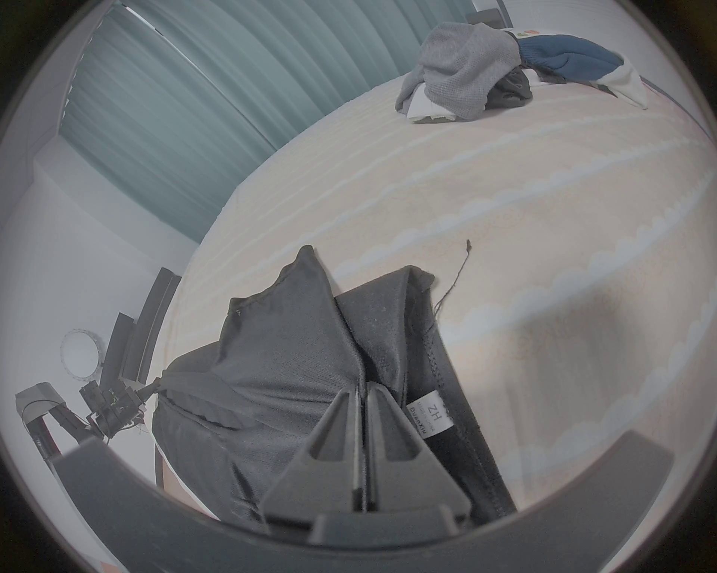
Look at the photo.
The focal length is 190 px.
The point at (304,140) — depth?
Approximately 65.9 centimetres
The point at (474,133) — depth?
Approximately 16.8 centimetres
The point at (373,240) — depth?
Approximately 16.8 centimetres
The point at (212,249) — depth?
Approximately 58.1 centimetres
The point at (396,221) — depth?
Approximately 16.4 centimetres
